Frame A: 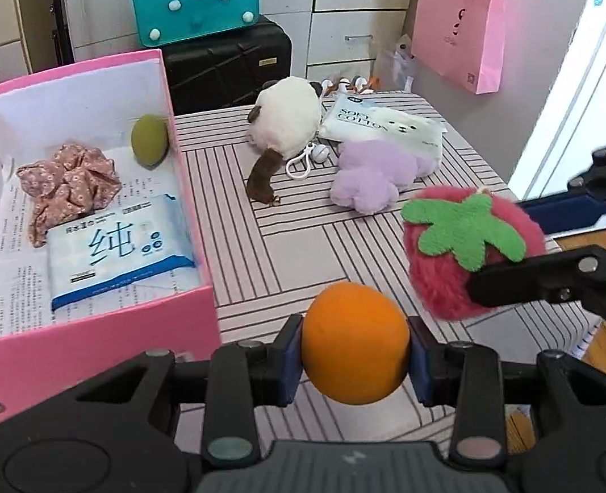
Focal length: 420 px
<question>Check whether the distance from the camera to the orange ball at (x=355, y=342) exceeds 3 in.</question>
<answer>yes</answer>
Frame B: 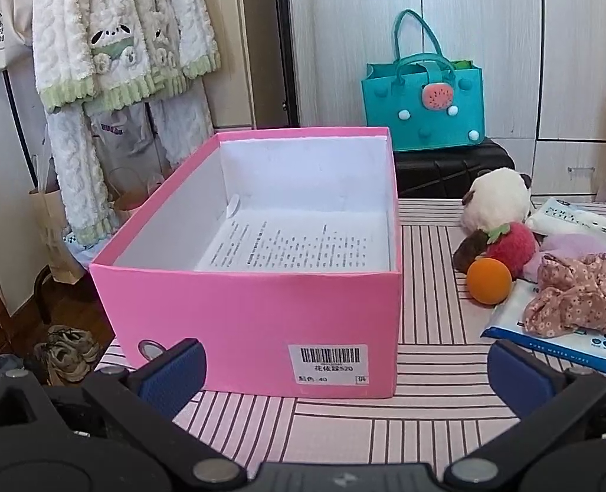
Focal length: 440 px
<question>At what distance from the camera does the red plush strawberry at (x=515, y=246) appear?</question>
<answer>In this image, the depth of the red plush strawberry at (x=515, y=246) is roughly 14.4 in.</answer>
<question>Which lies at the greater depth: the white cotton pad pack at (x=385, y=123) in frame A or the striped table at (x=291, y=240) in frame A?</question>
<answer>Out of the white cotton pad pack at (x=385, y=123) in frame A and the striped table at (x=291, y=240) in frame A, the one further from the camera is the white cotton pad pack.</answer>
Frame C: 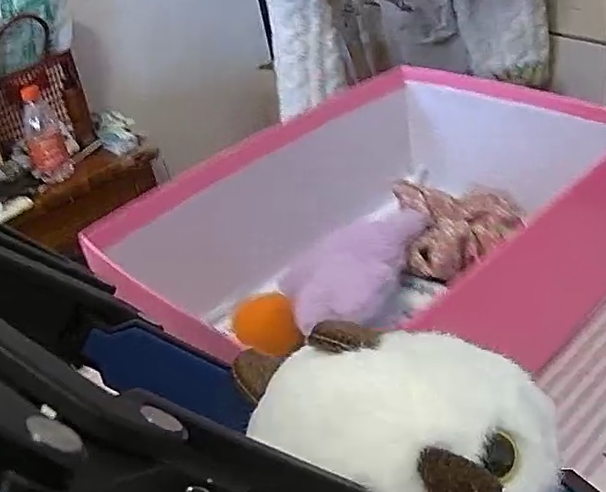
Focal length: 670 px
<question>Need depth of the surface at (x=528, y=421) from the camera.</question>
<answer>The camera is separated from the surface at (x=528, y=421) by 4.9 in.</answer>
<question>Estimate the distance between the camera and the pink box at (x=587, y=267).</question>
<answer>Along the camera's viewing axis, the pink box at (x=587, y=267) is 14.5 in out.</answer>
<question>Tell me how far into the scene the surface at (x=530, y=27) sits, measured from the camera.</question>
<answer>In camera coordinates, the surface at (x=530, y=27) has a depth of 49.1 in.</answer>
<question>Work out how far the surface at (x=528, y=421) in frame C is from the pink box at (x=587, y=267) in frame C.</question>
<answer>The surface at (x=528, y=421) in frame C and the pink box at (x=587, y=267) in frame C are 10.8 in apart.</answer>
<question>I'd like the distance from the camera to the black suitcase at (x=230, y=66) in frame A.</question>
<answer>Judging by eye, the black suitcase at (x=230, y=66) in frame A is 36.7 in from the camera.</answer>
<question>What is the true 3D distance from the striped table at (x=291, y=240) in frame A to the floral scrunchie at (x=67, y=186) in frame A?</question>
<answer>The striped table at (x=291, y=240) in frame A and the floral scrunchie at (x=67, y=186) in frame A are 8.2 in apart.</answer>
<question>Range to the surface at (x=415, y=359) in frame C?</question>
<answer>The surface at (x=415, y=359) in frame C is at a depth of 5.4 in.</answer>
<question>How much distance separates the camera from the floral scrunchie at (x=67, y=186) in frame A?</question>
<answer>From where the picture was taken, the floral scrunchie at (x=67, y=186) in frame A is about 13.1 in away.</answer>
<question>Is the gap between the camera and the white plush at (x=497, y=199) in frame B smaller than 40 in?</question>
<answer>yes</answer>
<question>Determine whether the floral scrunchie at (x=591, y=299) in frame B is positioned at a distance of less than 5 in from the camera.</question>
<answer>no</answer>
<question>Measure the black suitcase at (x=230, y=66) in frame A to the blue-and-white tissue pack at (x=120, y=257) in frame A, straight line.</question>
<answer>The distance separating the black suitcase at (x=230, y=66) in frame A and the blue-and-white tissue pack at (x=120, y=257) in frame A is roughly 29.5 in.</answer>
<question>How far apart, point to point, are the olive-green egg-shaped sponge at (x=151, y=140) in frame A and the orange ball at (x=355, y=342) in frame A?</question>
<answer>Measured in 3D, the distance from the olive-green egg-shaped sponge at (x=151, y=140) in frame A to the orange ball at (x=355, y=342) in frame A is 13.5 in.</answer>
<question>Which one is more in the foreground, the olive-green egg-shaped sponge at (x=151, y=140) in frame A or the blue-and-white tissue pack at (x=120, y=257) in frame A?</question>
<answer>From the camera's viewpoint, the closer of the olive-green egg-shaped sponge at (x=151, y=140) in frame A and the blue-and-white tissue pack at (x=120, y=257) in frame A is the blue-and-white tissue pack.</answer>
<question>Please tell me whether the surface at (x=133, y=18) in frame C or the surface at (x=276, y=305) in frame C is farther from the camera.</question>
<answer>Comparing the surface at (x=276, y=305) in frame C and the surface at (x=133, y=18) in frame C, the more distant object is the surface at (x=133, y=18) in frame C.</answer>
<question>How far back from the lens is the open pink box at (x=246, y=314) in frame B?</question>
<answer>The estimated depth of the open pink box at (x=246, y=314) in frame B from the camera is 10.3 in.</answer>
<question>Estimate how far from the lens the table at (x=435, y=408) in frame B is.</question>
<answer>The depth of the table at (x=435, y=408) in frame B is 11.0 in.</answer>
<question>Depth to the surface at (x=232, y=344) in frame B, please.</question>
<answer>Relative to the camera, the surface at (x=232, y=344) in frame B sits at a depth of 10.9 in.</answer>
